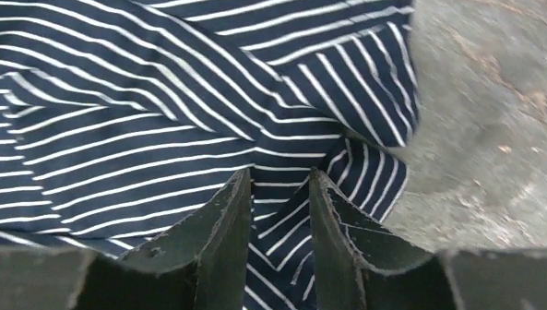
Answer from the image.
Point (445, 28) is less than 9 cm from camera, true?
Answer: No
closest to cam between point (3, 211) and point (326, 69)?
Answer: Point (326, 69)
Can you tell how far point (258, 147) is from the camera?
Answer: 14.9 cm
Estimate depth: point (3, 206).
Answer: 16.2 cm
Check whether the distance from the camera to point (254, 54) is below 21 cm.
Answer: Yes
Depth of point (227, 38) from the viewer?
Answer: 14.4 cm
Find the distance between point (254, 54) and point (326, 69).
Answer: 2.7 cm
